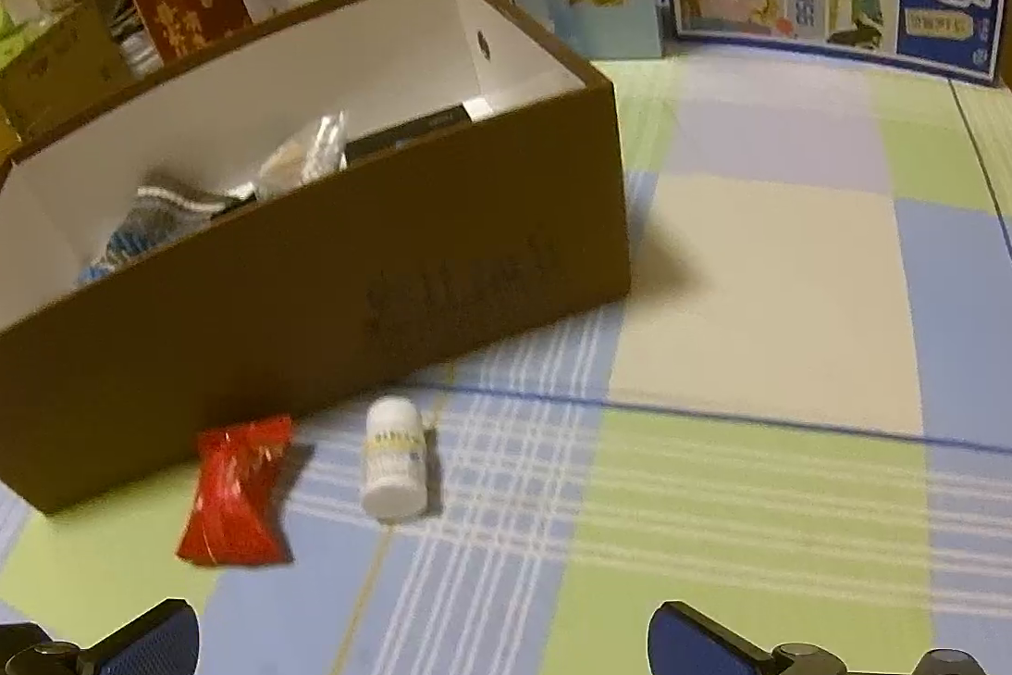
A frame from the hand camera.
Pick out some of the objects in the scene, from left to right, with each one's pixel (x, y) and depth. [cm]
- clear plastic packet: [164, 210]; 44.1 cm
- red snack packet: [228, 524]; 28.8 cm
- clear plastic packet: [315, 151]; 37.7 cm
- white bottle: [394, 487]; 27.4 cm

